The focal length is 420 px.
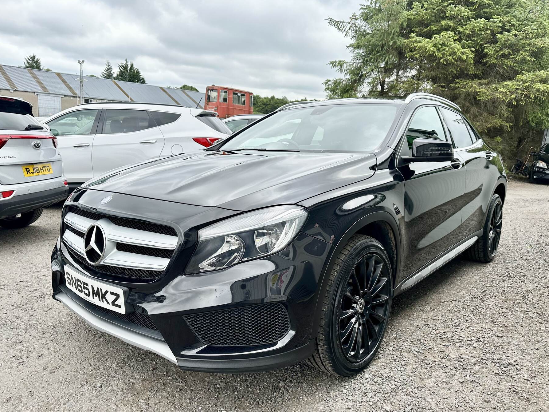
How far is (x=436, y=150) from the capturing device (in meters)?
2.66

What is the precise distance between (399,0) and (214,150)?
14.5 metres

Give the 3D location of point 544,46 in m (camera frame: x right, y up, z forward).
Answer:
(8.63, 5.10, 13.64)

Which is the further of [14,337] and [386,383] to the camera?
[14,337]

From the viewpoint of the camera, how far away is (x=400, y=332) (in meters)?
2.76

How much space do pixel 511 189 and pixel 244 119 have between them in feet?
27.9

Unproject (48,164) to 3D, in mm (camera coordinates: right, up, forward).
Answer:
(-2576, 470, 4758)

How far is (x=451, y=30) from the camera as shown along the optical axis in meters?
14.3

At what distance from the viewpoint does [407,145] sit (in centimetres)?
275

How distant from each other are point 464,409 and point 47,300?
2867 millimetres

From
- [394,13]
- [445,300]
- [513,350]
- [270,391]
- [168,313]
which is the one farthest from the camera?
[394,13]

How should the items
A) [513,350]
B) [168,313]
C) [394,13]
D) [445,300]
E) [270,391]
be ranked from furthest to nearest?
[394,13] > [445,300] > [513,350] > [270,391] > [168,313]

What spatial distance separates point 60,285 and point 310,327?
1.45 metres

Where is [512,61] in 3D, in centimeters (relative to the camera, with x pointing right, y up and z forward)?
(780, 474, 1393)

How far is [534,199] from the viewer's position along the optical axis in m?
10.3

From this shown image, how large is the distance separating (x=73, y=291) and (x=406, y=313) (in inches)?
87.5

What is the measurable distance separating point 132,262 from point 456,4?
16.0 metres

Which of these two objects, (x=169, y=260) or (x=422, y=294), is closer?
(x=169, y=260)

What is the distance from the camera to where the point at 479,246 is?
4154mm

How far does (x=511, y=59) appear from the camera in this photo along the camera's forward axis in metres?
13.9

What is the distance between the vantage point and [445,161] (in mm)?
2994

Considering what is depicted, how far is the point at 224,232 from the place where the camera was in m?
1.78
